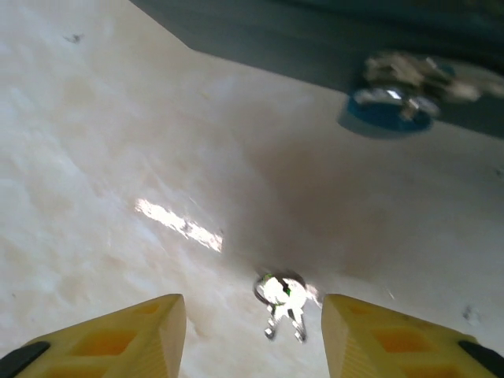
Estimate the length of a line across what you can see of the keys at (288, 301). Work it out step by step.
Physical size ~ 3.2 cm
Endpoints: (280, 272), (299, 342)
Size in pixels = sqrt((299 - 280)**2 + (342 - 272)**2) = 73 px
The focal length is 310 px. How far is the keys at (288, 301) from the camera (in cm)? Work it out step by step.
Distance = focal length * physical size / size in pixels = 310 * 3.2 / 73 = 13.6 cm
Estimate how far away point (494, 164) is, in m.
0.109
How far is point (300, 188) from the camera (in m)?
0.123
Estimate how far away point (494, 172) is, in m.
0.109
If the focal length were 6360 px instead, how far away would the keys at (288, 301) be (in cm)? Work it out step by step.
Distance = focal length * physical size / size in pixels = 6360 * 3.2 / 73 = 278.8 cm
